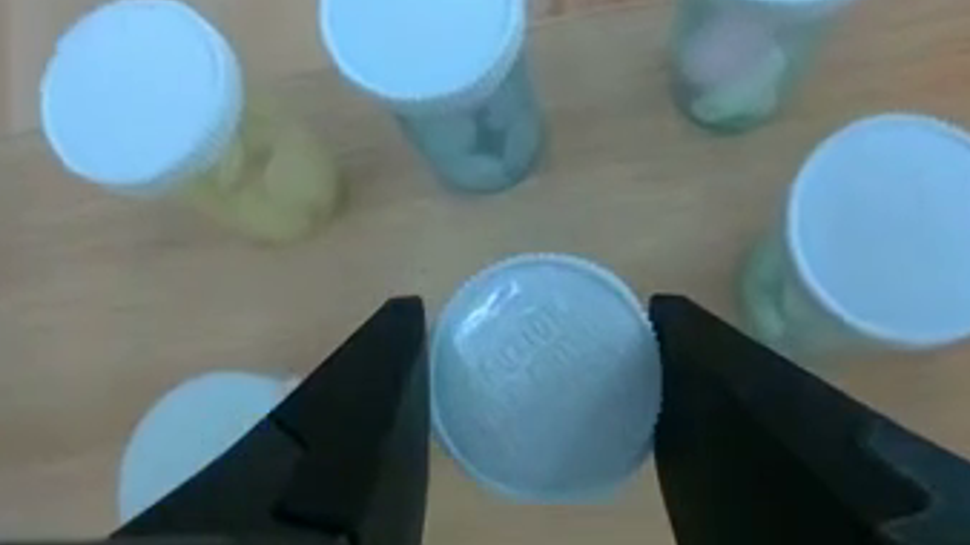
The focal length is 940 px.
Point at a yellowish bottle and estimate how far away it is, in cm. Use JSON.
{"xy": [153, 124], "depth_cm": 12.1}
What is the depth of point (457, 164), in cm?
16.2
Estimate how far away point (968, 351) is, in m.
0.157
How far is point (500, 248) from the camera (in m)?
0.173
